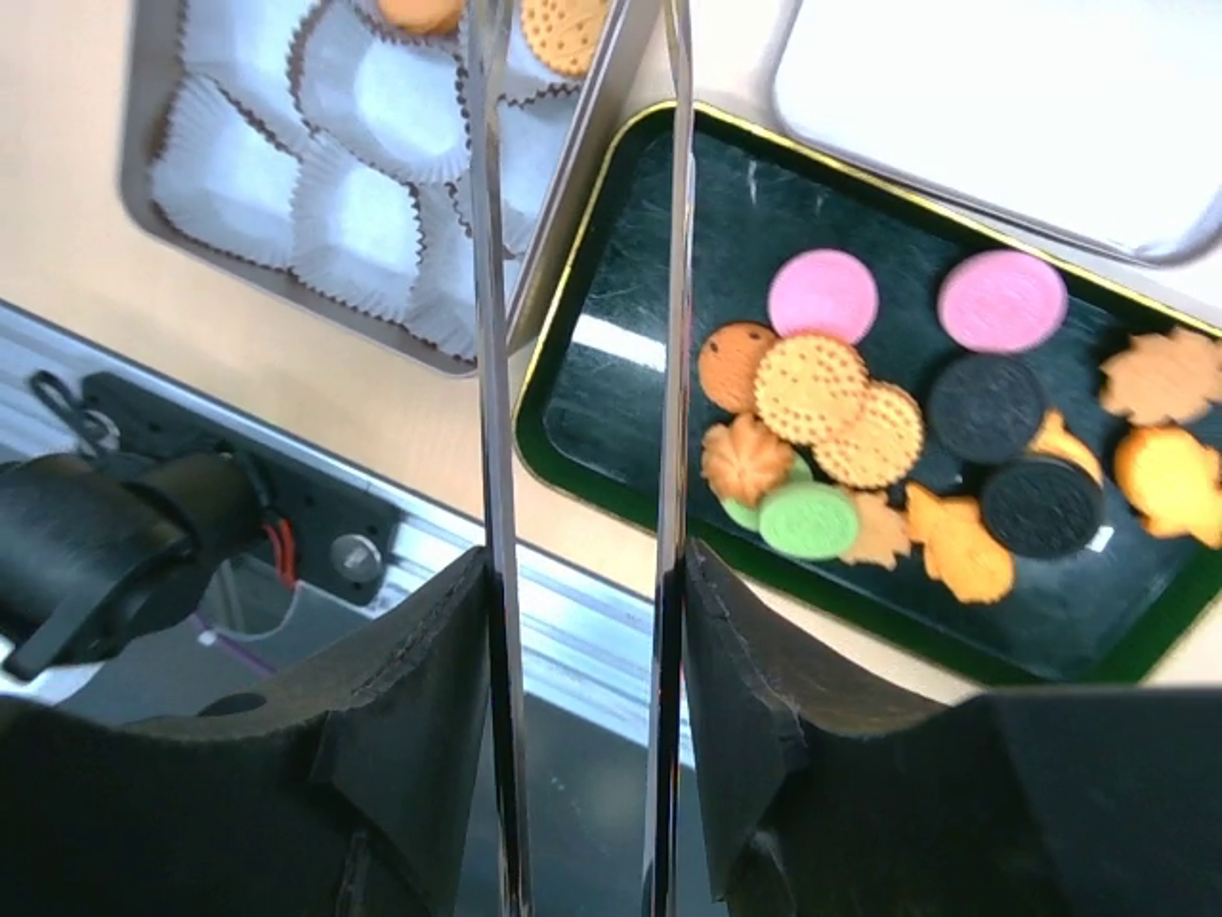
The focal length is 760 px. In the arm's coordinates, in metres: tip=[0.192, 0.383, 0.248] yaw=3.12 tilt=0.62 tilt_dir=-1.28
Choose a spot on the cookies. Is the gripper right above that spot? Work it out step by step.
Cookies: at (814, 381)
Spot straight below the gripper: (701, 377)
Gap right in the image ≈ 0.049 m
Gap up in the image ≈ 0.002 m
Image right, in the arm's axes = (cos(yaw), sin(yaw)) = (cos(3.12), sin(3.12)) = (-1.000, 0.022)
Image up, in the arm's axes = (-sin(yaw), cos(yaw)) = (-0.022, -1.000)
Move = gap right * image right + gap up * image up = 0.049 * (-1.000, 0.022) + 0.002 * (-0.022, -1.000) = (-0.049, -0.001) m
Goal = tip + move = (0.192, 0.383) + (-0.049, -0.001) = (0.143, 0.382) m
Length of the move = sqrt((-0.049)^2 + (-0.001)^2) = 0.049 m
Lined up (within 0.02 m)? 0.049 >= 0.02, so no
